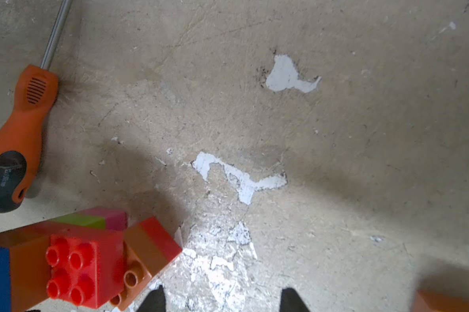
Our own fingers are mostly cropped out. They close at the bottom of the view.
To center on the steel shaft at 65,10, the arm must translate left.
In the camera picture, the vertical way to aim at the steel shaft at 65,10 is up.
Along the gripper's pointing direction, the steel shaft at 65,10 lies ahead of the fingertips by 15.9 cm.
